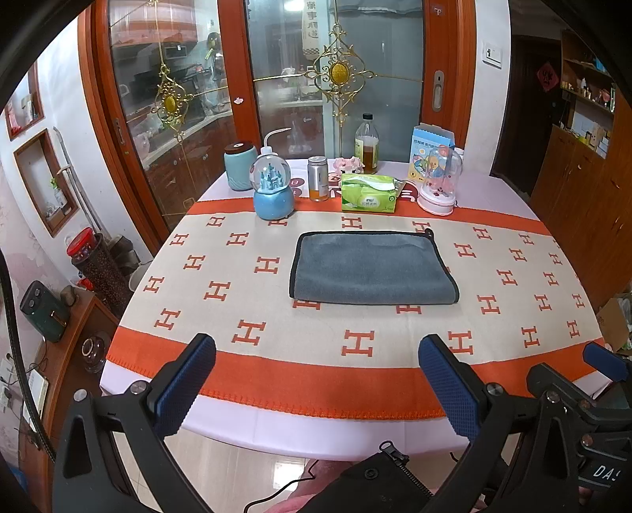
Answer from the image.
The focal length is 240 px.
Of the spot at pixel (385, 416) and the cloth at pixel (221, 272), the one with the larger depth is the cloth at pixel (221, 272).
Of the spot at pixel (111, 248) and the towel at pixel (371, 268), the one with the larger depth is the spot at pixel (111, 248).
Of the spot at pixel (172, 342) and the spot at pixel (138, 214), the one with the larger depth is the spot at pixel (138, 214).
Of the spot at pixel (274, 87) and the spot at pixel (105, 275), the one with the larger depth is the spot at pixel (105, 275).
Relative to the camera, the spot at pixel (150, 169) sits at a depth of 984 millimeters.
